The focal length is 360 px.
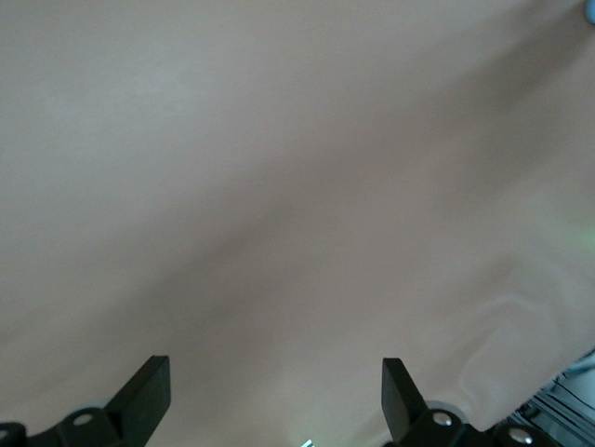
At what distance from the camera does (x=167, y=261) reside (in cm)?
50.3

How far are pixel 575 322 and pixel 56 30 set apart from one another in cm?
112.0

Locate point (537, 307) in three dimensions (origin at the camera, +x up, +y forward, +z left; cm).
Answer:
(-17.6, 78.6, -52.2)

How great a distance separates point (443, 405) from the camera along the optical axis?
2.470 feet

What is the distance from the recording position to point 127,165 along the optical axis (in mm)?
459

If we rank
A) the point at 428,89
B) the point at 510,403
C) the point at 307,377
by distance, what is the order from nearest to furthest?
the point at 428,89, the point at 307,377, the point at 510,403

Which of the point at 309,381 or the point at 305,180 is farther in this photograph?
the point at 309,381

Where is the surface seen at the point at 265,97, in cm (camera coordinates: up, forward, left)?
(18.0, 49.7, 4.8)

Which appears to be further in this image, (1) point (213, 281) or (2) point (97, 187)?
(1) point (213, 281)

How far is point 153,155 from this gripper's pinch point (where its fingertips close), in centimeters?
38.5

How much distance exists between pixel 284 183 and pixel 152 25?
259 millimetres

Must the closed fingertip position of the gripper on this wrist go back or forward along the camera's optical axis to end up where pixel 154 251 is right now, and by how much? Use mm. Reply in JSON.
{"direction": "forward", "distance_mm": 329}

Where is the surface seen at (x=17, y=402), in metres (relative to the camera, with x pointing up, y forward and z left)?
(-0.233, 0.478, 0.378)

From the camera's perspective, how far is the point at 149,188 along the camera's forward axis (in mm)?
474

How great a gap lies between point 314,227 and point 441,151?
25.8 cm

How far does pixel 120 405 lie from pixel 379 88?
542 mm

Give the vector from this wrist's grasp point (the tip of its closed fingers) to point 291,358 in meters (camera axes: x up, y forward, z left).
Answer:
(-0.158, 0.439, 0.005)

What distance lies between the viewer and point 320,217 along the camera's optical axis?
0.56 meters

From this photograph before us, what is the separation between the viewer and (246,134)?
50.0cm

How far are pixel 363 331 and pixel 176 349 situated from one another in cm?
31.7

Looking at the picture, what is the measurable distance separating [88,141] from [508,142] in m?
0.68

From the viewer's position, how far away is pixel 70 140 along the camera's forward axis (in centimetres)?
43.3

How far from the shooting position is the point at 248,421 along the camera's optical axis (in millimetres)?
603

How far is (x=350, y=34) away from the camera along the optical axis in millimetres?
517

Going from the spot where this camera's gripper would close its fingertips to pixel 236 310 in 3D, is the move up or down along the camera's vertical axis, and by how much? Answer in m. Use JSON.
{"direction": "down", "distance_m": 0.065}

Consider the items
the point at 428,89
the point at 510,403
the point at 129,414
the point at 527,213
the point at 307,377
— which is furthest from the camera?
the point at 510,403

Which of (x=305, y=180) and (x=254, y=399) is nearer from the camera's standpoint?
(x=305, y=180)
